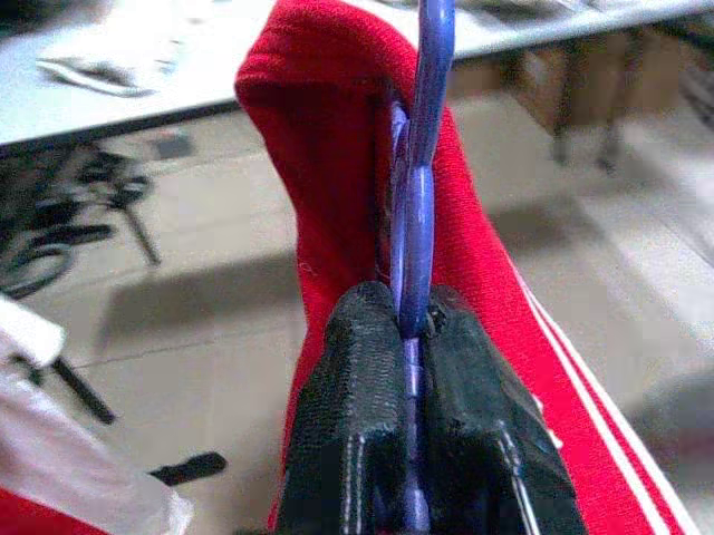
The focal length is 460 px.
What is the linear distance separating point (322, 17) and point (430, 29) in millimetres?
54

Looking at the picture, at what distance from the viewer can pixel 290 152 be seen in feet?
0.492

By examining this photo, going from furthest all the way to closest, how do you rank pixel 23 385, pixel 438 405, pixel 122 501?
1. pixel 122 501
2. pixel 23 385
3. pixel 438 405

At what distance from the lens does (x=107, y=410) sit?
986mm

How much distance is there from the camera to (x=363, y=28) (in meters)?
0.100

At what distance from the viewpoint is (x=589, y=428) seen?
0.372 feet

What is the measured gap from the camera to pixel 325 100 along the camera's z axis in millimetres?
135

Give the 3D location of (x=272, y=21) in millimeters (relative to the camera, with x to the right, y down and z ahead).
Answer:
(-24, -68, 121)

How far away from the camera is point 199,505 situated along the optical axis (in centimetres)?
87.9

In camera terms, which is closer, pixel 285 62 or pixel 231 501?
pixel 285 62

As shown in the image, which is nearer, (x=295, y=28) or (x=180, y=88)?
(x=295, y=28)

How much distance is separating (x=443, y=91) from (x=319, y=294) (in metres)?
0.123

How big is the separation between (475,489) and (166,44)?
2.775 feet

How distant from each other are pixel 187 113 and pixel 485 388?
24.72 inches

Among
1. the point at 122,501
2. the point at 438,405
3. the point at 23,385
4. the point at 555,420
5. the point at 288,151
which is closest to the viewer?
the point at 438,405

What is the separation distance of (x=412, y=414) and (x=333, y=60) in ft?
0.295

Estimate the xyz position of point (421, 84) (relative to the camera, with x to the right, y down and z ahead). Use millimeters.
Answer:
(9, -27, 65)

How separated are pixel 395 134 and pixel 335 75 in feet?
0.097

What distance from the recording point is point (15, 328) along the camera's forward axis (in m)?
0.518

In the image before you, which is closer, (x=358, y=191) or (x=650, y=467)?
(x=650, y=467)

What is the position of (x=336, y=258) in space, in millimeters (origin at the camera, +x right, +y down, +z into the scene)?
(-10, -5, 170)

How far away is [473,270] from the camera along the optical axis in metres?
0.107

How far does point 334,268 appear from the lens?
17.3cm
